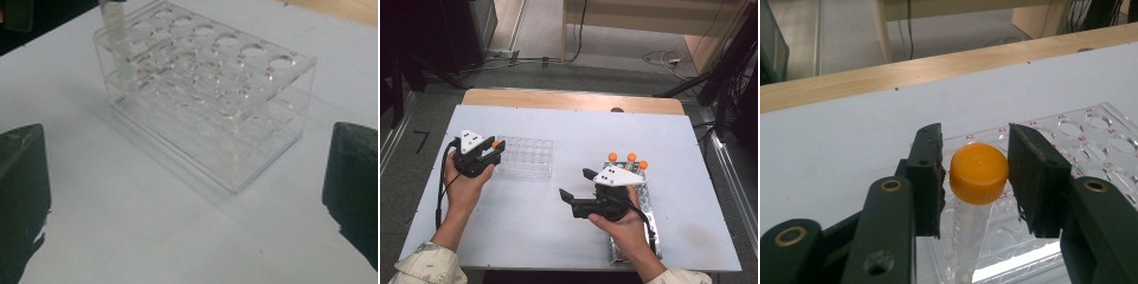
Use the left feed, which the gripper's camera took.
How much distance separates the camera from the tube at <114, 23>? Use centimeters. about 28.2 centimeters
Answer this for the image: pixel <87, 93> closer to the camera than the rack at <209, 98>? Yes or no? no
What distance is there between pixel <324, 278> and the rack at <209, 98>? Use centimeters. about 12.7 centimeters
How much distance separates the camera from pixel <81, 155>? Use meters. about 0.310 meters
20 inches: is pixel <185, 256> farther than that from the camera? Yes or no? no
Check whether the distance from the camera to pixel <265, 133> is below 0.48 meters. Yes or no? yes
